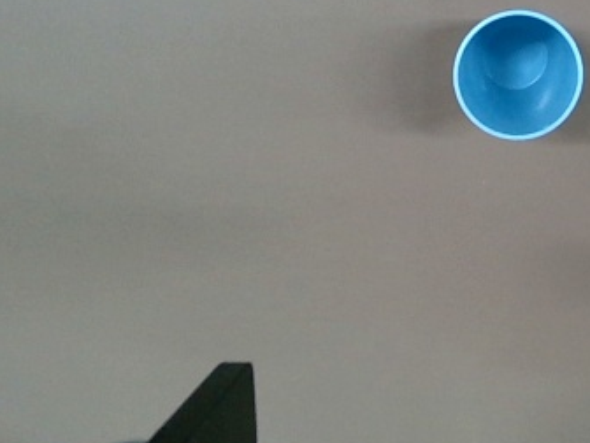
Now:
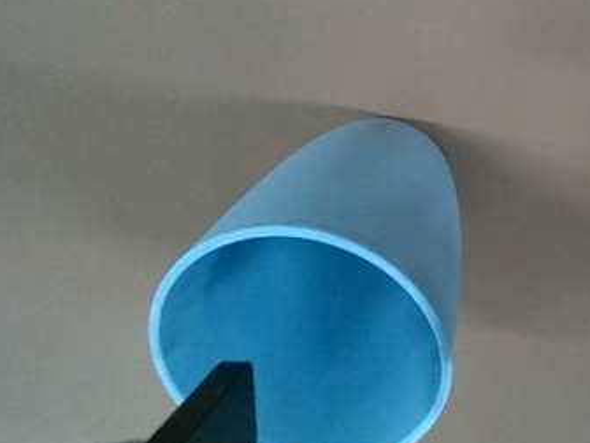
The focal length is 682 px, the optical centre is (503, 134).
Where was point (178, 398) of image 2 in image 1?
[464, 101]
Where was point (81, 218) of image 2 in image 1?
[350, 101]
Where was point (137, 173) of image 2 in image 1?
[383, 68]
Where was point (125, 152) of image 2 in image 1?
[377, 57]
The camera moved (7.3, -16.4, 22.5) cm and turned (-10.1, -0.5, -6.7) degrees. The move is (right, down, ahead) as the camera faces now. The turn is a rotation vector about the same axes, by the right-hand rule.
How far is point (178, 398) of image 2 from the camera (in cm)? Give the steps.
Match in image 1: (464, 101)
Lens distortion: small
Corrected for the turn = (464, 101) rotated by (10.1, 0.5, 6.7) degrees = (480, -26)
Parallax in y = -26 − 398 = -424 px
Pixels from centre = -26 − 134 = -160 px
Depth = (focal length × move down − pixels from centre × move ahead) / parallax = (682 × (-16.4) − (-160) × 22.5) / (-424) = (-11184.8 − (-3600)) / (-424) = -7584.8 / (-424) = 17.9 cm
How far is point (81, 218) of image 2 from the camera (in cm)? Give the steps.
Match in image 1: (350, 101)
Lens distortion: small
Corrected for the turn = (350, 101) rotated by (10.1, 0.5, 6.7) degrees = (364, -39)
Parallax in x = 364 − 81 = 283 px
Pixels from centre = 364 − 503 = -139 px
Depth = (focal length × move right − pixels from centre × move ahead) / parallax = (682 × 7.3 − (-139) × 22.5) / 283 = (4978.6 − (-3127.5)) / 283 = 8106.1 / 283 = 28.6 cm
